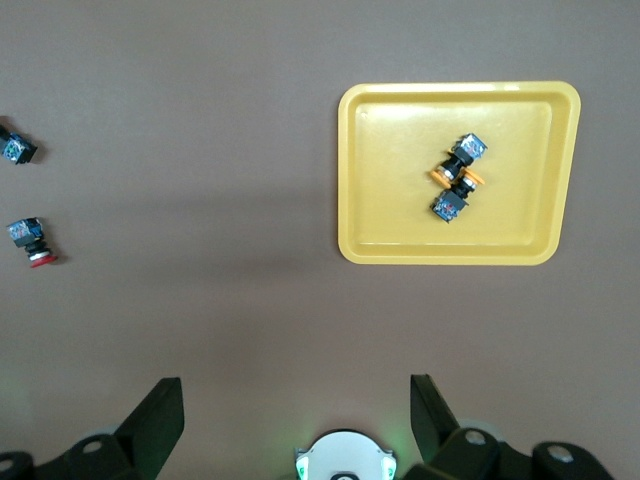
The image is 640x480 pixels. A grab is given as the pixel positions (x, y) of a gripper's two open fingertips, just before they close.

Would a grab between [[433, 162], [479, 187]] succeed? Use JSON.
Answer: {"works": true}

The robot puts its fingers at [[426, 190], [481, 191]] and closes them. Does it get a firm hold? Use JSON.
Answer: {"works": true}

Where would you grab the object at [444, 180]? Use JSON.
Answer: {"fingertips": [[433, 158], [475, 194]]}

